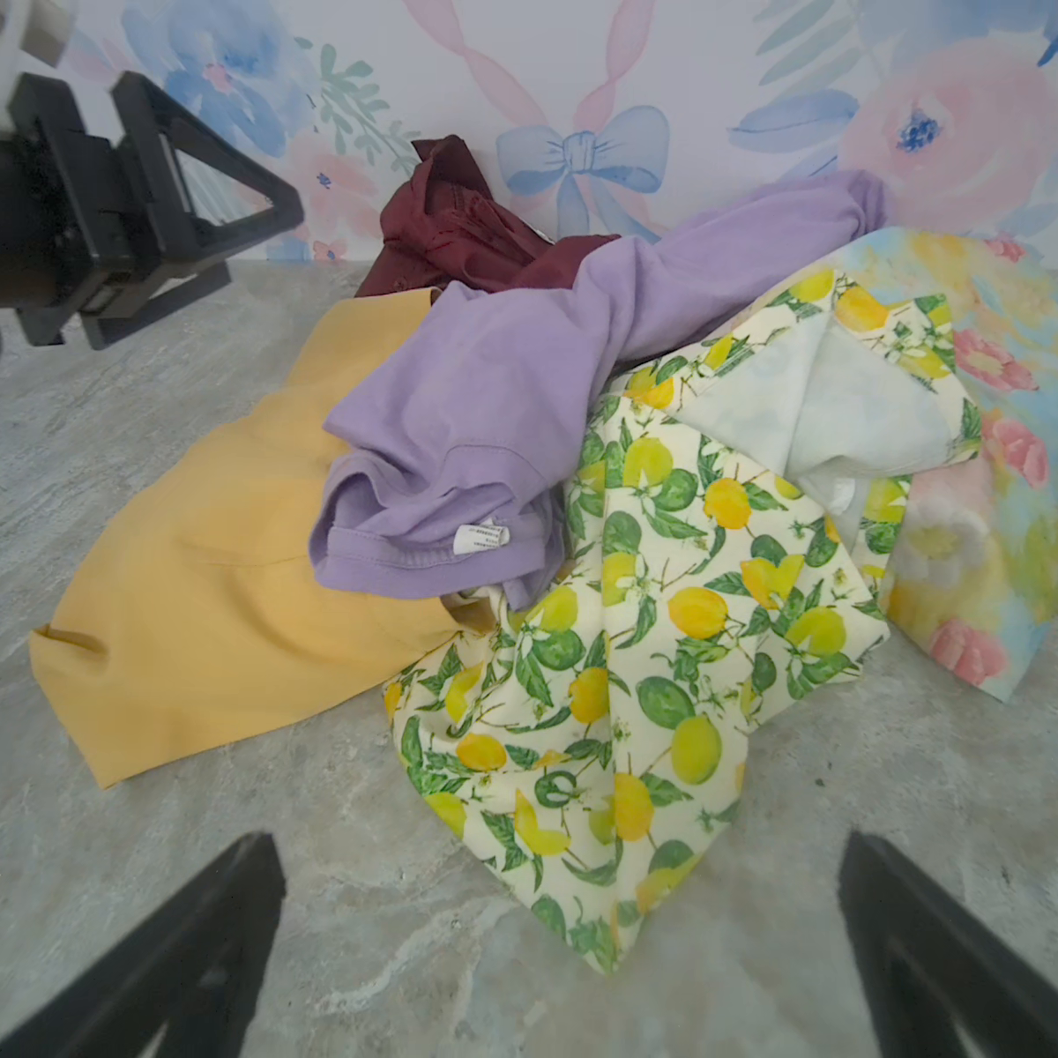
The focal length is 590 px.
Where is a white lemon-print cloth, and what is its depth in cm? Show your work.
Pixel: (578, 721)
Endpoints: (481, 858), (907, 302)
Apparent size = √((907 − 481)² + (858 − 302)²) = 700 px
Actual size ≈ 31.2 cm
Distance = focal length × actual size ÷ apparent size = 590 × 31.2 ÷ 700 = 26.3 cm
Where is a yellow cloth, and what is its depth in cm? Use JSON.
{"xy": [196, 644], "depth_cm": 28.6}
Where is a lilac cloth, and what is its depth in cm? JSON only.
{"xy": [460, 428], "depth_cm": 28.8}
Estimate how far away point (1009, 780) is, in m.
0.273
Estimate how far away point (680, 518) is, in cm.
26.8
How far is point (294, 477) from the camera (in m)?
0.350
